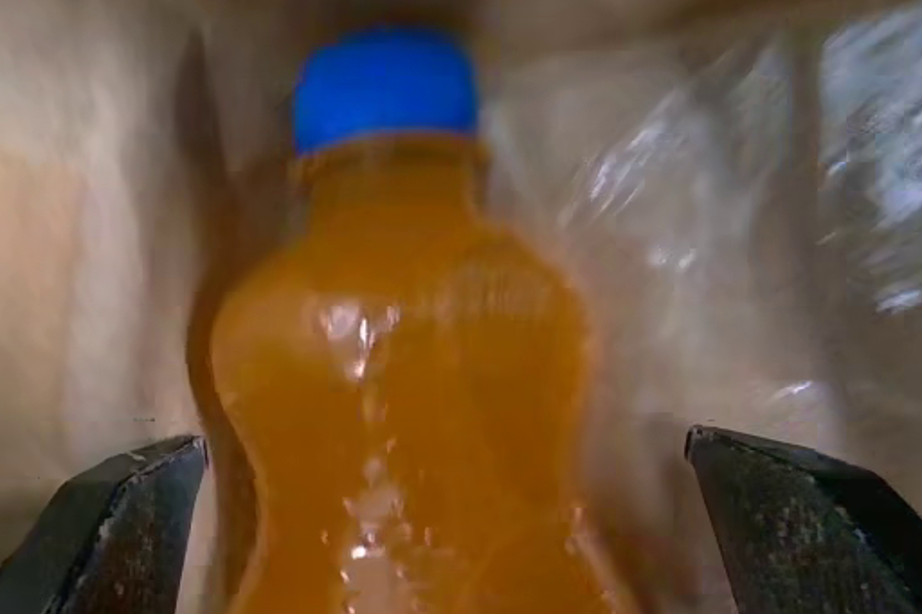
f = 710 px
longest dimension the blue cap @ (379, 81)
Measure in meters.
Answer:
0.024
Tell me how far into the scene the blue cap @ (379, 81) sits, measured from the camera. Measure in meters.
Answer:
0.093
